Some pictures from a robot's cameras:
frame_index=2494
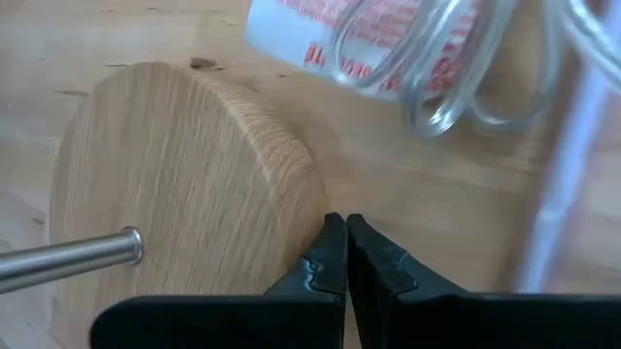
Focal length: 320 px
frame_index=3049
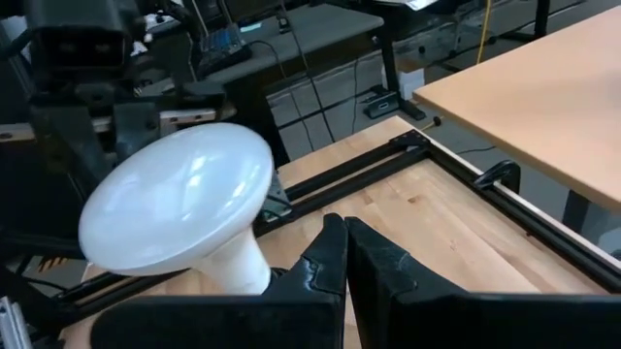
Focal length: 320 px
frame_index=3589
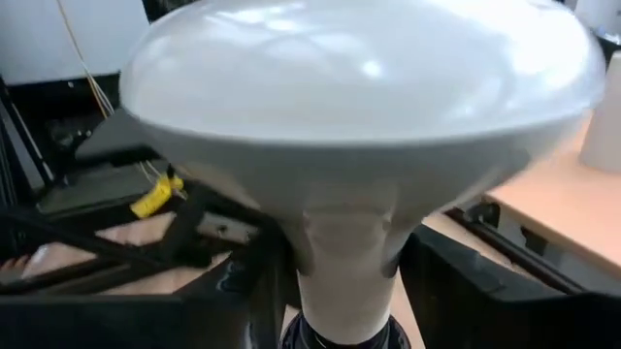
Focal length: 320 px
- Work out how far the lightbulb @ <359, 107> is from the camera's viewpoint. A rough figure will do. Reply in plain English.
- It's roughly 5 centimetres from the lens.
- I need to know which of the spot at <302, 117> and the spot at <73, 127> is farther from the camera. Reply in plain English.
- My answer is the spot at <73, 127>.
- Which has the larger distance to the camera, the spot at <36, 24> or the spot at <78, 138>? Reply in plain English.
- The spot at <78, 138> is the farther one.
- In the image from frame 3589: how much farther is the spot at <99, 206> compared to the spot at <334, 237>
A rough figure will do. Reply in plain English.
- That's about 205 centimetres.
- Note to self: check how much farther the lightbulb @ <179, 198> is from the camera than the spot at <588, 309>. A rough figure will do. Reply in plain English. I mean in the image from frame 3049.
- Around 11 centimetres deeper.
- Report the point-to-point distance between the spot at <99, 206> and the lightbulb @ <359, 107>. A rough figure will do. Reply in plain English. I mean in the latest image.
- That's roughly 257 centimetres.
